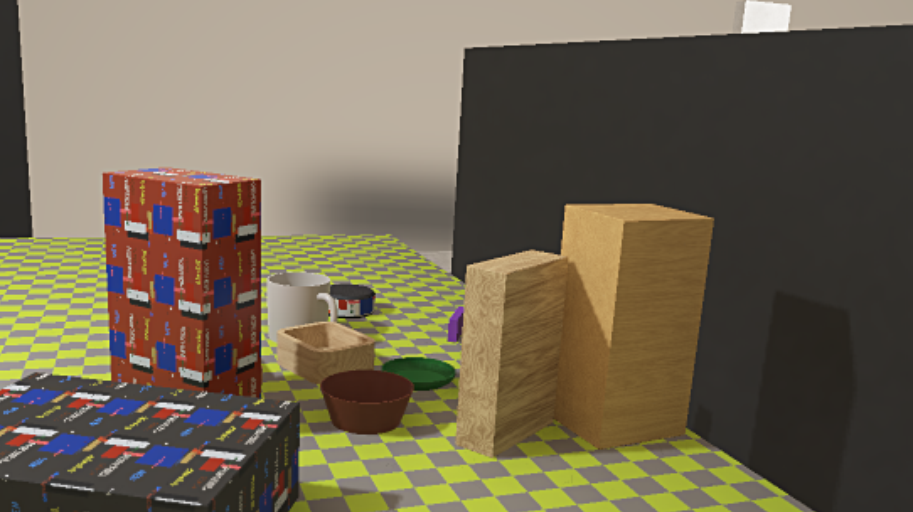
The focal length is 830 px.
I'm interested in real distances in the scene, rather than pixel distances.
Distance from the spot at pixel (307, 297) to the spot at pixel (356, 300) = 0.154 metres
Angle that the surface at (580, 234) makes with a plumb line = 0 degrees
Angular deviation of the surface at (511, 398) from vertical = 0 degrees
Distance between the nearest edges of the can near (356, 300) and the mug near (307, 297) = 0.066 metres
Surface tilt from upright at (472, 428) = 0 degrees
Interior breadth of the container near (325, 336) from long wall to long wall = 0.073 metres
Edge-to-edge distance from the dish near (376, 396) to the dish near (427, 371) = 0.050 metres
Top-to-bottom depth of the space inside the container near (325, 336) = 0.032 metres
